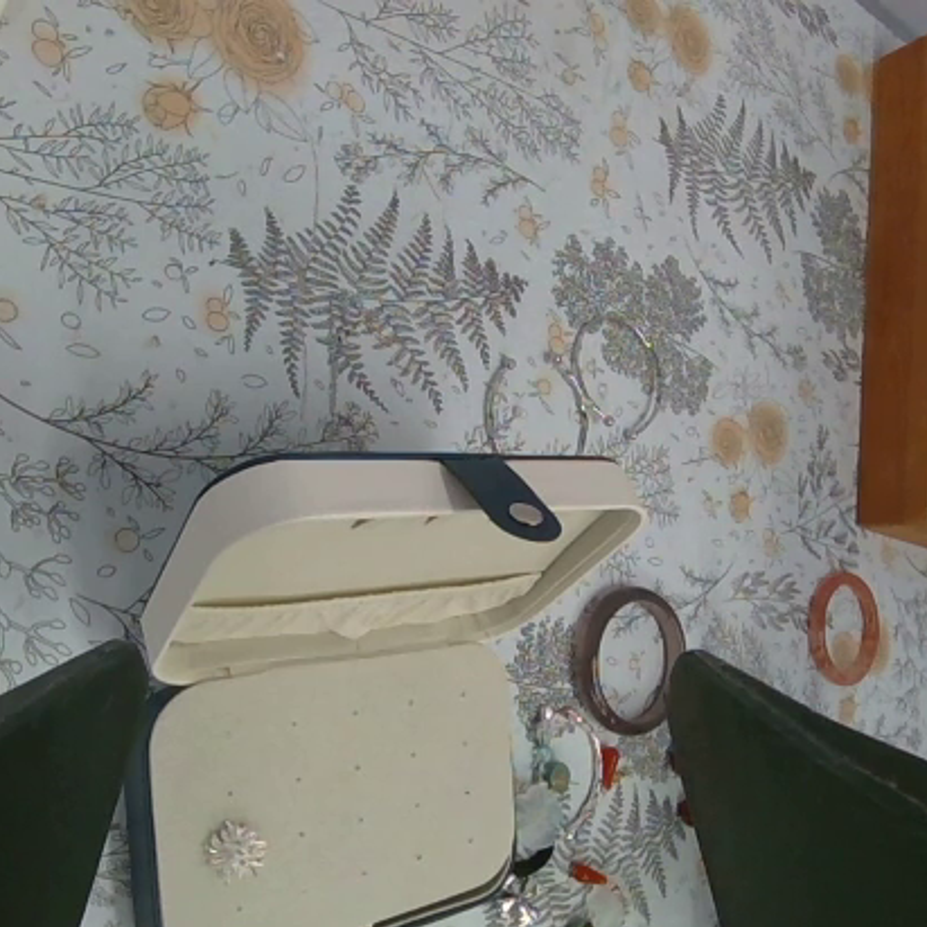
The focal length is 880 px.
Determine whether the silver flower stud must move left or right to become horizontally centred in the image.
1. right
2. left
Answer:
1.
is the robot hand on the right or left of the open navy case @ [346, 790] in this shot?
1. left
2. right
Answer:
2.
